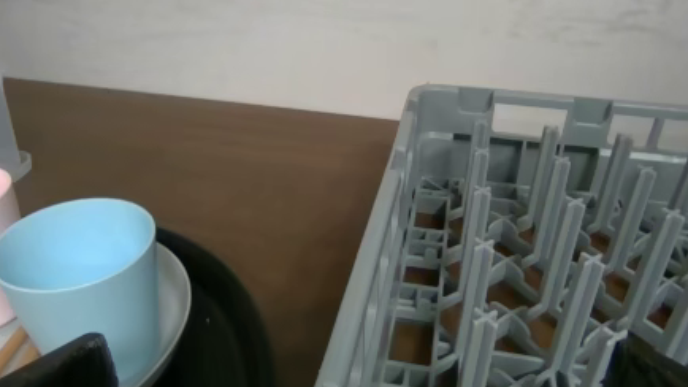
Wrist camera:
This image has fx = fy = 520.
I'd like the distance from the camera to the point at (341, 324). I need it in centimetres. 20.0
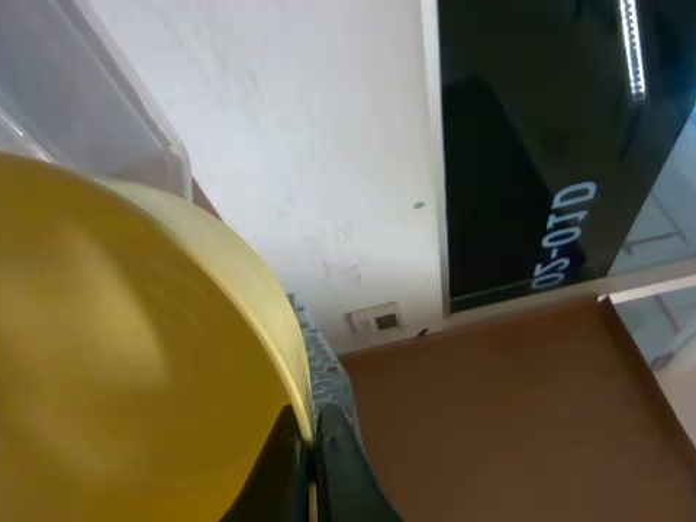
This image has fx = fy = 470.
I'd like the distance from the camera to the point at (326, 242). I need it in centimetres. 89.9
